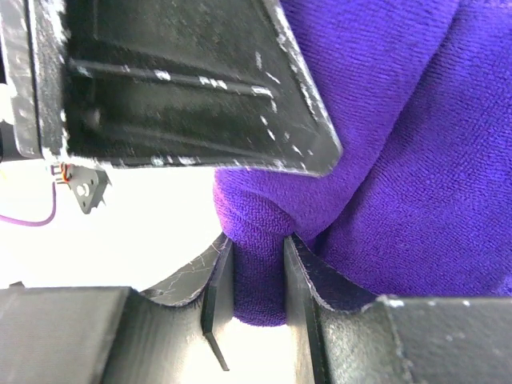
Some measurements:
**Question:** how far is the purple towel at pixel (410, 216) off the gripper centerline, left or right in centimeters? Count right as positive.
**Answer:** 5.9

